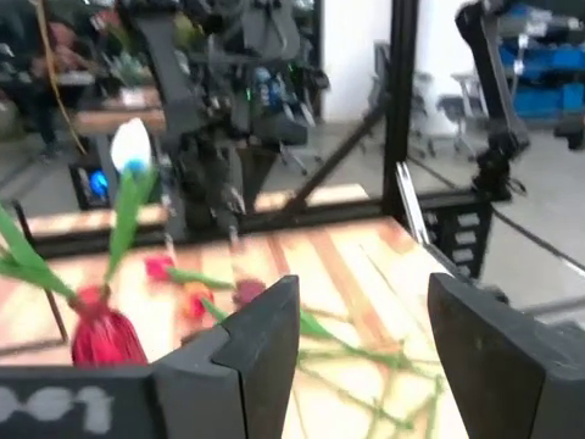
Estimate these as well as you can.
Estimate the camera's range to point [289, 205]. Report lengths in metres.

roughly 0.73 meters

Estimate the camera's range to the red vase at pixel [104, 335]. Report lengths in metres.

roughly 0.39 meters

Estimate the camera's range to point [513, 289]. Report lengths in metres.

roughly 1.96 meters

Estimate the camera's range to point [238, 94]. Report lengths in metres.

roughly 0.46 meters

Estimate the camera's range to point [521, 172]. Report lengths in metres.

roughly 3.54 meters

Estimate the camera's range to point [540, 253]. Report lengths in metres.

roughly 2.28 meters

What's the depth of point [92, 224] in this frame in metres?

roughly 0.79 meters

